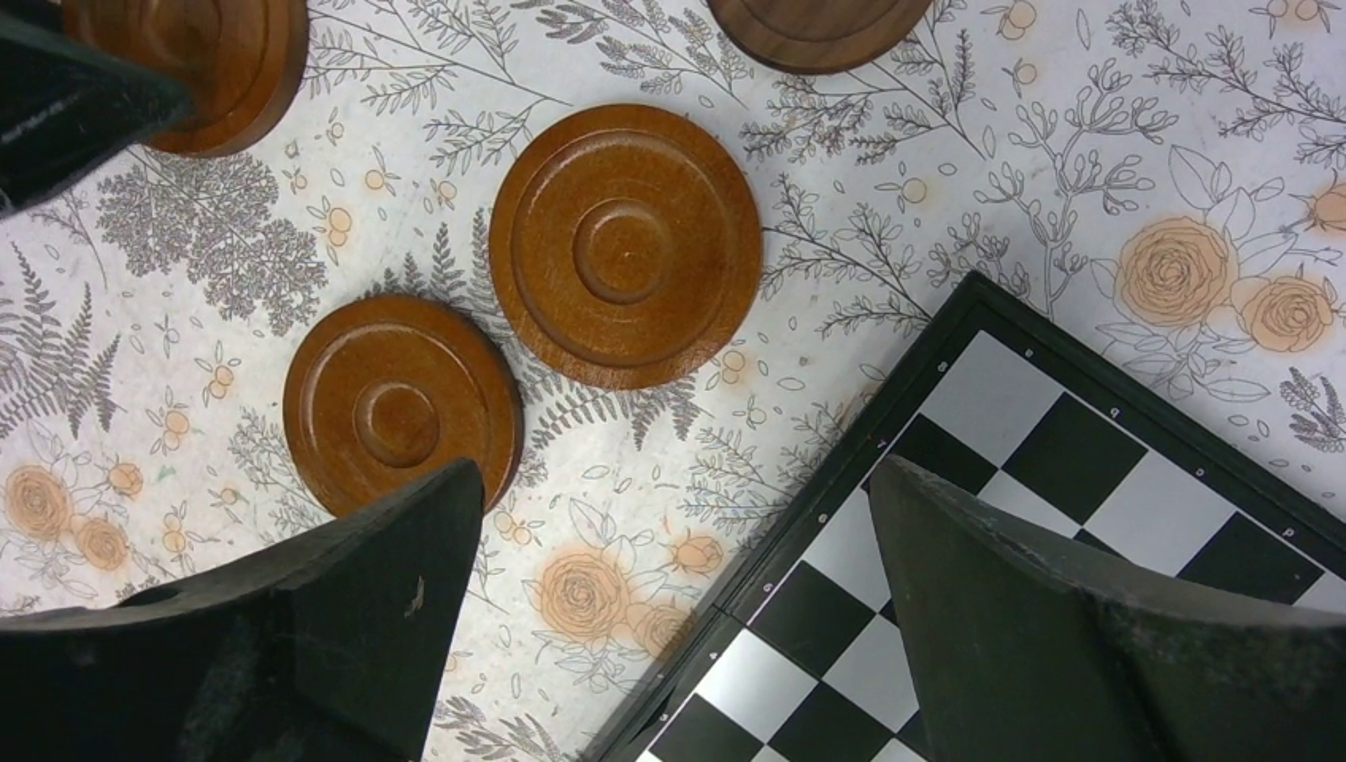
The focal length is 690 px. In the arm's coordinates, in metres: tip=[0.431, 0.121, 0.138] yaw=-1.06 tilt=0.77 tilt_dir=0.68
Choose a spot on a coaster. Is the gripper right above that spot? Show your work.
Coaster: at (624, 221)
Where the gripper would land: (734, 395)
Gap right in the image ≈ -0.042 m
Gap up in the image ≈ 0.070 m
Image right, in the arm's axes = (cos(yaw), sin(yaw)) = (cos(-1.06), sin(-1.06)) = (0.489, -0.872)
Image up, in the arm's axes = (-sin(yaw), cos(yaw)) = (0.872, 0.489)
Move = gap right × image right + gap up × image up = -0.042 × (0.489, -0.872) + 0.070 × (0.872, 0.489) = (0.041, 0.071) m
Goal = tip + move = (0.431, 0.121) + (0.041, 0.071) = (0.472, 0.192) m
Length of the move = √(0.041² + 0.071²) = 0.082 m
Lined up (within 0.02 m)? 0.082 ≥ 0.02, so no
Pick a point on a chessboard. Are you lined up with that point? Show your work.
Chessboard: at (1002, 405)
Where the gripper would land: (734, 395)
Gap right in the image ≈ 0.097 m
Gap up in the image ≈ -0.001 m
Image right, in the arm's axes = (cos(yaw), sin(yaw)) = (cos(-1.06), sin(-1.06)) = (0.489, -0.872)
Image up, in the arm's axes = (-sin(yaw), cos(yaw)) = (0.872, 0.489)
Move = gap right × image right + gap up × image up = 0.097 × (0.489, -0.872) + (-0.001) × (0.872, 0.489) = (0.047, -0.085) m
Goal = tip + move = (0.431, 0.121) + (0.047, -0.085) = (0.478, 0.036) m
Length of the move = √(0.047² + (-0.085)²) = 0.097 m
Lined up (within 0.02 m)? 0.097 ≥ 0.02, so no
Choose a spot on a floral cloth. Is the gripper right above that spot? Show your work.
Floral cloth: at (1086, 150)
Where the gripper would land: (734, 395)
Gap right in the image ≈ 0.127 m
Gap up in the image ≈ 0.091 m
Image right, in the arm's axes = (cos(yaw), sin(yaw)) = (cos(-1.06), sin(-1.06)) = (0.489, -0.872)
Image up, in the arm's axes = (-sin(yaw), cos(yaw)) = (0.872, 0.489)
Move = gap right × image right + gap up × image up = 0.127 × (0.489, -0.872) + 0.091 × (0.872, 0.489) = (0.141, -0.066) m
Goal = tip + move = (0.431, 0.121) + (0.141, -0.066) = (0.572, 0.055) m
Length of the move = √(0.141² + (-0.066)²) = 0.156 m
Lined up (within 0.02 m)? 0.156 ≥ 0.02, so no
